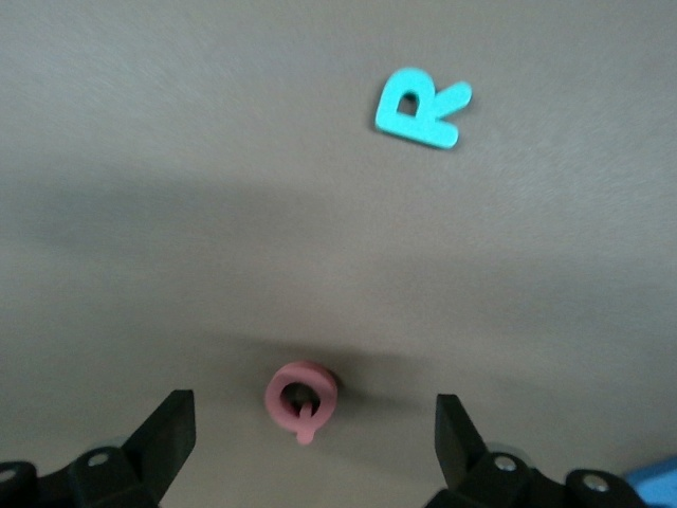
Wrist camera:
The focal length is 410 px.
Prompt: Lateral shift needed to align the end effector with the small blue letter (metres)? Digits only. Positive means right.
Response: 0.043

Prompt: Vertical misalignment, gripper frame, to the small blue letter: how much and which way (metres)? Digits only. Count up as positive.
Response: 0.114

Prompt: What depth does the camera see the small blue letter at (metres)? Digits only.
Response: 0.162

